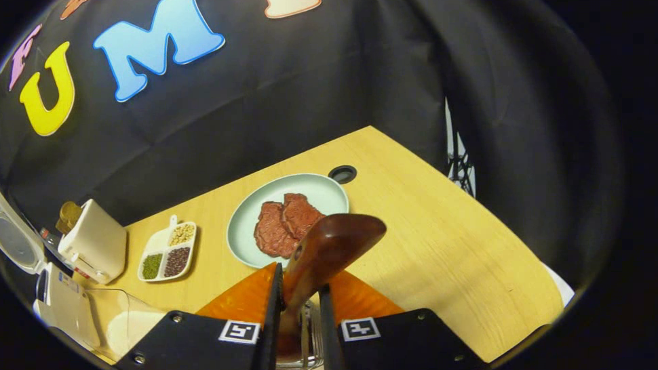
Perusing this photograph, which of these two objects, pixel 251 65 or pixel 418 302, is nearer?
pixel 418 302

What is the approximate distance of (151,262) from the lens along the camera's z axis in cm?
30.1

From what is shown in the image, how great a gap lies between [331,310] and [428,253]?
190 millimetres

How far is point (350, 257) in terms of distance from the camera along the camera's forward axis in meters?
0.080

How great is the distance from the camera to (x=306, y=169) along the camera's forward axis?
44.2 centimetres

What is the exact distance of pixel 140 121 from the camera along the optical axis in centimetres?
39.3

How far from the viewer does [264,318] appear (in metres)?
0.079

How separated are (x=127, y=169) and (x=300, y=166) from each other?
519 mm

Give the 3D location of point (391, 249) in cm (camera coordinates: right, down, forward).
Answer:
(8.0, 9.1, 25.4)

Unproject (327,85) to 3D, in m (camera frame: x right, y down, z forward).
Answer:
(0.003, -0.292, 0.510)

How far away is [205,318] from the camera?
6.2 centimetres

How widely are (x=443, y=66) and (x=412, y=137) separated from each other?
257 mm

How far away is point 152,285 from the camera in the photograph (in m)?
0.266

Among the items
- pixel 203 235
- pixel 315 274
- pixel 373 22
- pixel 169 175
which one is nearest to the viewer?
pixel 315 274

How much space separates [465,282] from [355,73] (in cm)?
56.5

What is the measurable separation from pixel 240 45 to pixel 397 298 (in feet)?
2.064

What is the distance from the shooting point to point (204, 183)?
55.7cm

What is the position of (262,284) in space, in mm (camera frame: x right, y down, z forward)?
(-37, 68, 113)

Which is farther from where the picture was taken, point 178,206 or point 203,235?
point 178,206

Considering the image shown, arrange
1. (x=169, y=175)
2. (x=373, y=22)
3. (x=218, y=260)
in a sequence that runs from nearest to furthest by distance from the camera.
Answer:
1. (x=218, y=260)
2. (x=373, y=22)
3. (x=169, y=175)

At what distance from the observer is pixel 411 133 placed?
1.908ft

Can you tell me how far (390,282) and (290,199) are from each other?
0.689ft

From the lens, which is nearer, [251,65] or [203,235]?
[203,235]
